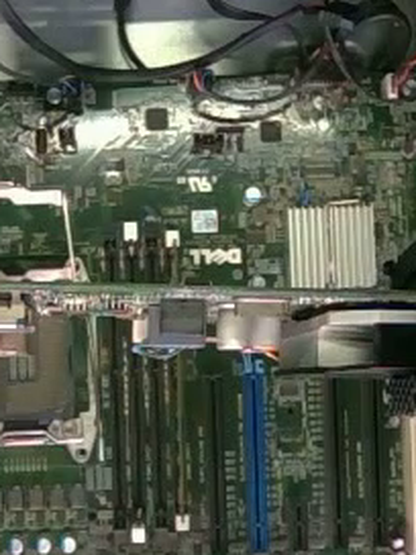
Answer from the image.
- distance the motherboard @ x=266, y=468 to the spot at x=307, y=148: 16 centimeters
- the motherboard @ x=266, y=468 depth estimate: 40 centimeters
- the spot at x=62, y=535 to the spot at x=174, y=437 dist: 7 centimeters
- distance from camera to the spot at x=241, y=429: 40 centimeters
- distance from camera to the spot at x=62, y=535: 39 centimeters
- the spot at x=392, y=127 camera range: 43 centimeters
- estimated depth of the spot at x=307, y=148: 42 centimeters
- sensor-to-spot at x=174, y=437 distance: 40 centimeters
